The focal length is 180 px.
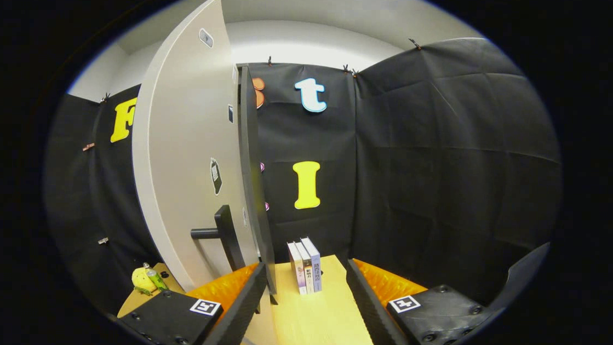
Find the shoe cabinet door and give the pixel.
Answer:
[186, 164]

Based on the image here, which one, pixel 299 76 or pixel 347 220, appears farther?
pixel 347 220

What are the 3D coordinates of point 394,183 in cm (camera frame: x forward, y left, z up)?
(87.4, -47.0, -6.0)

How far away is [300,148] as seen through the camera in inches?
38.98

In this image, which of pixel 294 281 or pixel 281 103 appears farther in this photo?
pixel 281 103

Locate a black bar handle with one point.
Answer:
(222, 233)

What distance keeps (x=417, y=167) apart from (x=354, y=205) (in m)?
0.520

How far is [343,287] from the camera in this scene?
591mm

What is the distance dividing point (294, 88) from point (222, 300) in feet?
3.617

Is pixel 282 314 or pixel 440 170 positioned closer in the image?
pixel 282 314

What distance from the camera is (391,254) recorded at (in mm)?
852

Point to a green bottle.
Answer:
(156, 279)

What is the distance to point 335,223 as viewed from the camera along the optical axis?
1.081 meters

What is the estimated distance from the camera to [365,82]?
1002 mm

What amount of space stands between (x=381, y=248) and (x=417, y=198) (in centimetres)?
45.1

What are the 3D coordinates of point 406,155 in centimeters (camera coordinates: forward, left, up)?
(78.6, -49.2, 10.4)

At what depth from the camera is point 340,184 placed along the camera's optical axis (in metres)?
1.077

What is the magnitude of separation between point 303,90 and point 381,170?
70.5cm

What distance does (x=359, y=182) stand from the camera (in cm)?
108.7

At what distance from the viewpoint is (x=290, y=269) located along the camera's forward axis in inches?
29.54

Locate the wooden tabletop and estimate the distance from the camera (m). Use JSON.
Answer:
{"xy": [315, 317], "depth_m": 0.425}
